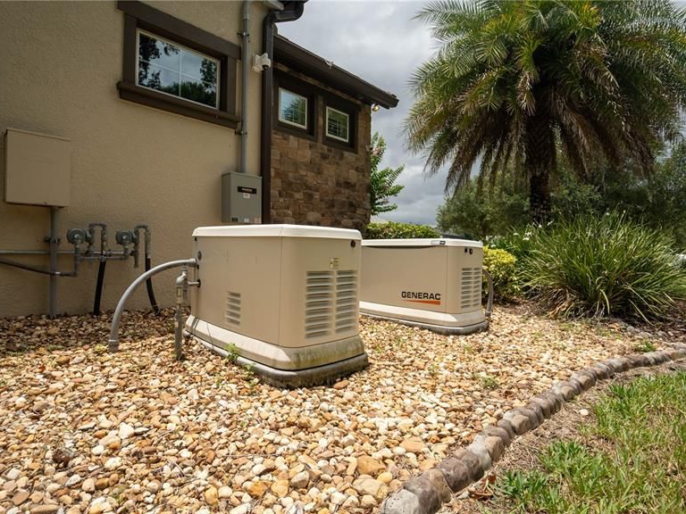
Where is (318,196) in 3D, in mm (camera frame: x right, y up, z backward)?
(-437, 1023, -6744)

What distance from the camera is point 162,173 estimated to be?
4.25m

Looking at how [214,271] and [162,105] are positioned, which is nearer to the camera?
[214,271]

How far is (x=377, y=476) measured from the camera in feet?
5.30

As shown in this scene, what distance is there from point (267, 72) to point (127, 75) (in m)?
1.82

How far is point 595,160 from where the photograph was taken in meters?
7.73

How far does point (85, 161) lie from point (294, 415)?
330cm

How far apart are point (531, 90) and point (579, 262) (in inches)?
127

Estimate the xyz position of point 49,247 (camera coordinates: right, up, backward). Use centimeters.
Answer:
(-272, 9, -353)

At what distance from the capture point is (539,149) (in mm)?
7675

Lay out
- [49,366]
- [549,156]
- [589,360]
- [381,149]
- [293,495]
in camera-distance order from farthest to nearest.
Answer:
[381,149] → [549,156] → [589,360] → [49,366] → [293,495]

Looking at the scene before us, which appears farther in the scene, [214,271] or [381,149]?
[381,149]

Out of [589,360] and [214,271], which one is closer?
[214,271]

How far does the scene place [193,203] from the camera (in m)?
4.53

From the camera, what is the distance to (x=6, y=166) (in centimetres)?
314

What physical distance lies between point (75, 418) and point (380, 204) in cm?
1320

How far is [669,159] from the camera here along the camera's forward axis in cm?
1496

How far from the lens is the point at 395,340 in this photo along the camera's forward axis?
3.57 meters

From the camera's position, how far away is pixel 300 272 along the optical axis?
7.60 feet

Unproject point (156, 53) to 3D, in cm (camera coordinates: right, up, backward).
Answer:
(-211, 229, -437)

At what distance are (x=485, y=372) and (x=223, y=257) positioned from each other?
79.7 inches

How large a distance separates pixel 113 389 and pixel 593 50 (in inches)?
310

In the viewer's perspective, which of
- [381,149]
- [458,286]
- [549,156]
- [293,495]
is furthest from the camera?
[381,149]
